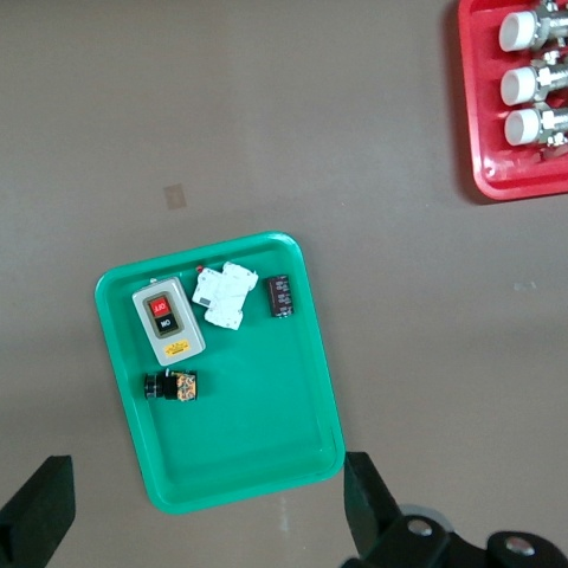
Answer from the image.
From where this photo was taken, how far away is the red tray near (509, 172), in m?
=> Around 0.589 m.
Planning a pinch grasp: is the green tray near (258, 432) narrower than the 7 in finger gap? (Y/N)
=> N.
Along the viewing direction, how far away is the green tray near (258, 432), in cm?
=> About 61.6 cm.
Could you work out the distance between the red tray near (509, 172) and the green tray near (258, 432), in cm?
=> Roughly 47.4 cm in a straight line.
